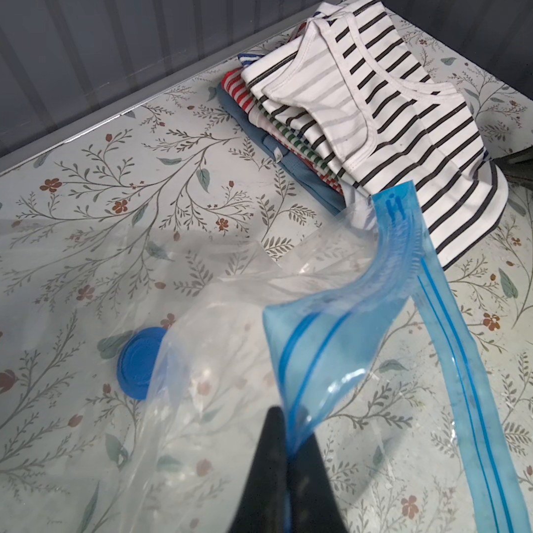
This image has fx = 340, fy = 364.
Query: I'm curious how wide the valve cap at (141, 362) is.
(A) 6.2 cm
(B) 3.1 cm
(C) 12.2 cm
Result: (B) 3.1 cm
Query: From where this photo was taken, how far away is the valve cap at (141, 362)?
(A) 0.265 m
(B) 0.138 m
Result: (A) 0.265 m
